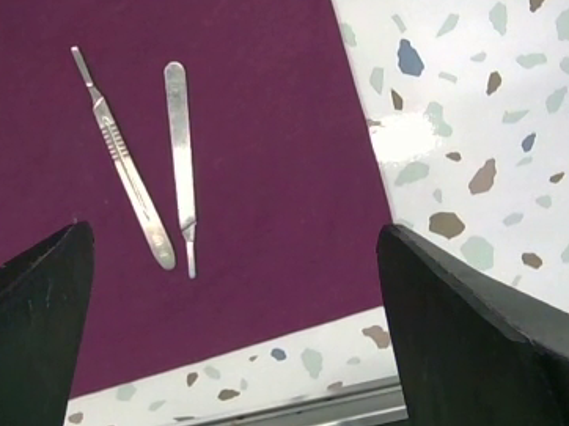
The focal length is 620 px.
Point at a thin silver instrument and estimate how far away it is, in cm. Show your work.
Position in the image: (150, 219)
Opposite edges: (71, 47), (171, 268)
Apparent span = √((171 − 71)² + (268 − 47)²) = 243 px
Physical span ≈ 13.6 cm
Depth = focal length × physical span ÷ apparent span = 620 × 13.6 ÷ 243 = 34.7 cm
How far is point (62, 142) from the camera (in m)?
0.343
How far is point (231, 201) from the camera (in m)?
0.353
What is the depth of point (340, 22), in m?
0.333
